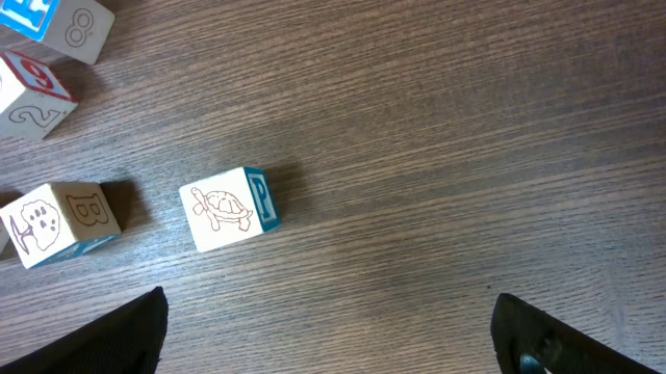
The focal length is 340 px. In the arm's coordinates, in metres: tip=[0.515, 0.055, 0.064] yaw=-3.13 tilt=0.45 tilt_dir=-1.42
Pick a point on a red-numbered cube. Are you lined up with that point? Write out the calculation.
Red-numbered cube: pixel (37, 102)
Spot straight below the gripper: (340, 259)
Gap right in the picture: about -0.146 m
Gap up in the picture: about 0.077 m
Picture right, in the arm's axes = (cos(yaw), sin(yaw)) = (cos(-3.13), sin(-3.13)) = (-1.000, -0.012)
Picture up, in the arm's axes = (-sin(yaw), cos(yaw)) = (0.012, -1.000)
Move = gap right * picture right + gap up * picture up = -0.146 * (-1.000, -0.012) + 0.077 * (0.012, -1.000) = (0.147, -0.075) m
New position = tip + move = (0.515, 0.055) + (0.147, -0.075) = (0.662, -0.020) m
Distance to move = sqrt(0.147^2 + (-0.075)^2) = 0.165 m
Lined up (within 0.02 m)? 0.165 >= 0.02, so no
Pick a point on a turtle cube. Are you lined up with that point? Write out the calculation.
Turtle cube: pixel (227, 198)
Spot straight below the gripper: (340, 259)
Gap right in the picture: about -0.046 m
Gap up in the picture: about 0.031 m
Picture right, in the arm's axes = (cos(yaw), sin(yaw)) = (cos(-3.13), sin(-3.13)) = (-1.000, -0.012)
Picture up, in the arm's axes = (-sin(yaw), cos(yaw)) = (0.012, -1.000)
Move = gap right * picture right + gap up * picture up = -0.046 * (-1.000, -0.012) + 0.031 * (0.012, -1.000) = (0.046, -0.030) m
New position = tip + move = (0.515, 0.055) + (0.046, -0.030) = (0.561, 0.025) m
Distance to move = sqrt(0.046^2 + (-0.030)^2) = 0.055 m
Lined up (within 0.02 m)? 0.055 >= 0.02, so no
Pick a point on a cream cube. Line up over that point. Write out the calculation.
Cream cube: pixel (58, 221)
Spot straight below the gripper: (340, 259)
Gap right in the picture: about -0.125 m
Gap up in the picture: about 0.019 m
Picture right, in the arm's axes = (cos(yaw), sin(yaw)) = (cos(-3.13), sin(-3.13)) = (-1.000, -0.012)
Picture up, in the arm's axes = (-sin(yaw), cos(yaw)) = (0.012, -1.000)
Move = gap right * picture right + gap up * picture up = -0.125 * (-1.000, -0.012) + 0.019 * (0.012, -1.000) = (0.125, -0.017) m
New position = tip + move = (0.515, 0.055) + (0.125, -0.017) = (0.640, 0.038) m
Distance to move = sqrt(0.125^2 + (-0.017)^2) = 0.126 m
Lined up before the move (within 0.02 m)? 0.126 >= 0.02, so no
